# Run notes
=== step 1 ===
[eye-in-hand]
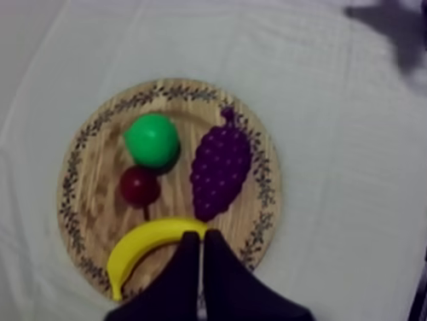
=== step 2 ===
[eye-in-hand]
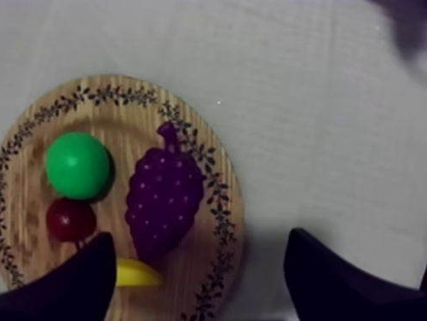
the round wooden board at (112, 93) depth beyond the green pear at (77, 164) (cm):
5.8
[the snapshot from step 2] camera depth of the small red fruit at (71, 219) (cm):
31.0
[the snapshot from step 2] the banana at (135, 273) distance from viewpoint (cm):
31.0
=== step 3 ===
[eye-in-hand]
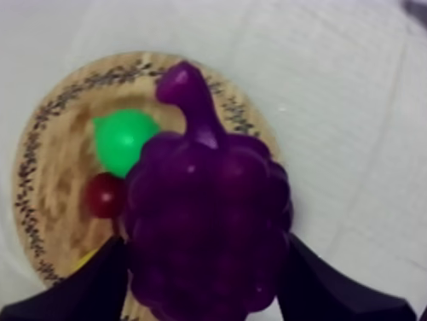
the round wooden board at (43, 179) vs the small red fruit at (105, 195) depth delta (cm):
5.1
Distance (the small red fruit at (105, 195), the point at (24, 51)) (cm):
24.7
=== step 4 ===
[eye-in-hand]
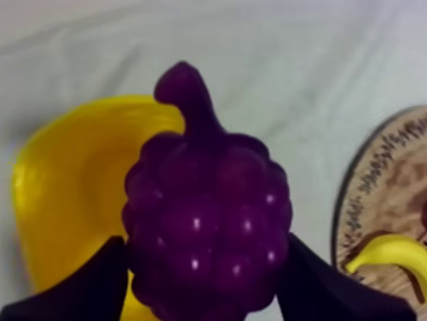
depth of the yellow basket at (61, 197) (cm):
30.6
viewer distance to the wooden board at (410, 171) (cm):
35.7
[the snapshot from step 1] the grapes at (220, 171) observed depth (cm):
39.7
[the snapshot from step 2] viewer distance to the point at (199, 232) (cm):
32.4
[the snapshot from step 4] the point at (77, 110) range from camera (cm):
24.6
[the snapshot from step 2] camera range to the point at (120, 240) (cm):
33.8
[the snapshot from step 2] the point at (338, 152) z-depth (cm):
31.9
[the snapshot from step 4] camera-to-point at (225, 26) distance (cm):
37.3
